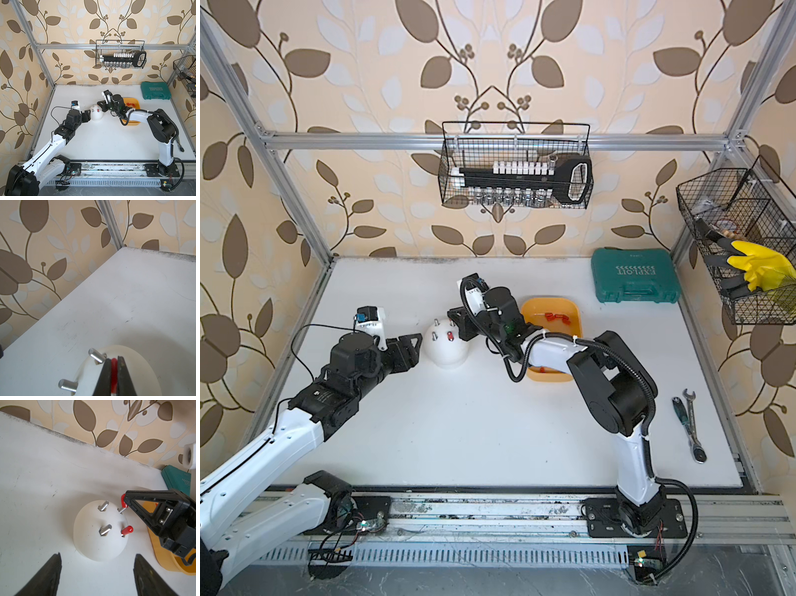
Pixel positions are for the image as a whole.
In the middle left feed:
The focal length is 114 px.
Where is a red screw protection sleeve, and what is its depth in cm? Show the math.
Pixel: (114, 372)
Edges: (114, 393), (114, 357)
Span in the image = 393 - 357 = 36 px
Real span: about 2.4 cm
Depth = focal length * real span / span in the image = 114 * 2.4 / 36 = 7.6 cm
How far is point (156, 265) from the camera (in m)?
0.380
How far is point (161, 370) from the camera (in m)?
0.201
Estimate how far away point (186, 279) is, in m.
0.297
